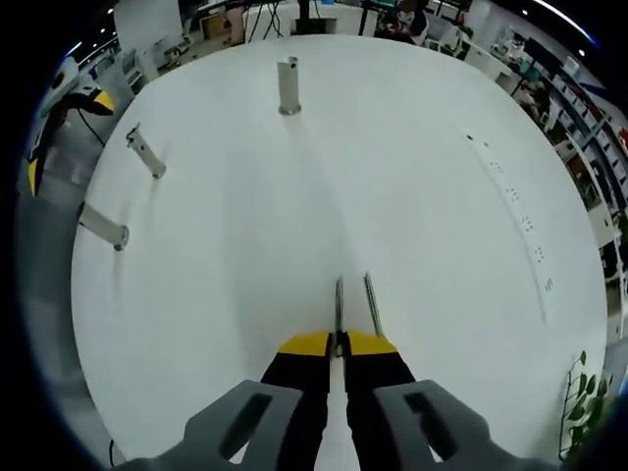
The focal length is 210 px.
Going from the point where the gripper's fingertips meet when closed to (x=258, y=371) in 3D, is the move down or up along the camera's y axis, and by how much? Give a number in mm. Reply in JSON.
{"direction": "down", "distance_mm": 22}

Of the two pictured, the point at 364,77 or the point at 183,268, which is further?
the point at 364,77

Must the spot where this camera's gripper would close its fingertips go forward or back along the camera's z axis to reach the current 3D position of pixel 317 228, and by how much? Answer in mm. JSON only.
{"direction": "forward", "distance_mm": 22}

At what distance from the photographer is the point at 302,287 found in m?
0.131

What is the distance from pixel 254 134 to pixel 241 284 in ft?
0.469

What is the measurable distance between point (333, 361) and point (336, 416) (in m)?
0.042

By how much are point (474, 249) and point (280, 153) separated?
191 mm

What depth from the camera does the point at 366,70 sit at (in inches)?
10.03

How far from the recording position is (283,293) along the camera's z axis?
0.424 ft

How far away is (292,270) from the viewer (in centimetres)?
13.5

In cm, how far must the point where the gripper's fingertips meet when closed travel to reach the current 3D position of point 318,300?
2.6

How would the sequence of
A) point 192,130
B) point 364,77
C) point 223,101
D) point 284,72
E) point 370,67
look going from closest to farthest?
point 284,72
point 192,130
point 223,101
point 364,77
point 370,67

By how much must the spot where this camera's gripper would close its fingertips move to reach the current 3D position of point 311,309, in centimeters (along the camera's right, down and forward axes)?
(-1.4, -1.8, 0.2)

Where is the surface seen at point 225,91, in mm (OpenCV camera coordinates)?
(-144, -211, 214)

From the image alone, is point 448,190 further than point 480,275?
Yes

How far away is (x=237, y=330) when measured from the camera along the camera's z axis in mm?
118

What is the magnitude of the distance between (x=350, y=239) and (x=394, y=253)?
3.3 cm

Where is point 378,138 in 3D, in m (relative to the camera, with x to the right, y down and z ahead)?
(0.051, -0.101, 0.185)

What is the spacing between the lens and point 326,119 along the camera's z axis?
0.192 metres

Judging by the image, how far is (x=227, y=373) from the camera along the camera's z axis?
0.106 m

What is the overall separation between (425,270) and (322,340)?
0.299ft

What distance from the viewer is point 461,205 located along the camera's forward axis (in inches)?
6.49

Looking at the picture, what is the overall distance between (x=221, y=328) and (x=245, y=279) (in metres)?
0.039

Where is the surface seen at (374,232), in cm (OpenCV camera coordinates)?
(3.4, -0.6, 14.9)

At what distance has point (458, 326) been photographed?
0.126m

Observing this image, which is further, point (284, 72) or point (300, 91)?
point (300, 91)

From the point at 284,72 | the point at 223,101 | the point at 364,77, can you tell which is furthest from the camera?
the point at 364,77
